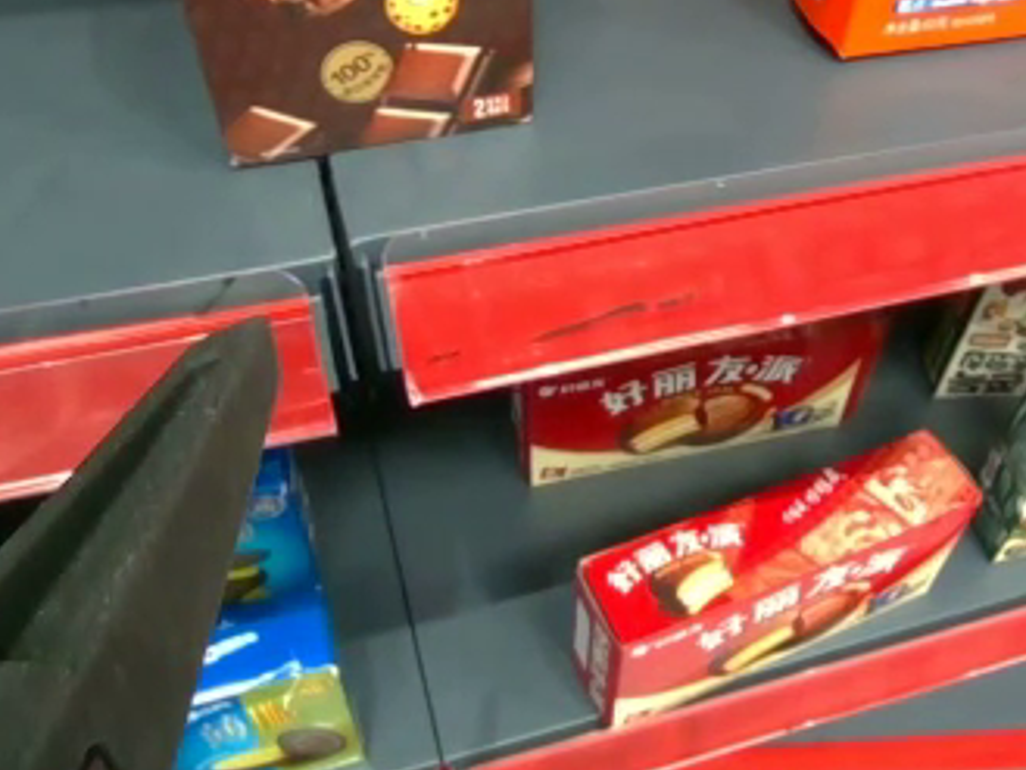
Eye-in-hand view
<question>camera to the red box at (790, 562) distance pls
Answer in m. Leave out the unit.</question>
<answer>0.560</answer>
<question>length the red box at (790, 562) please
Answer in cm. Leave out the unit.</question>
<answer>25.6</answer>
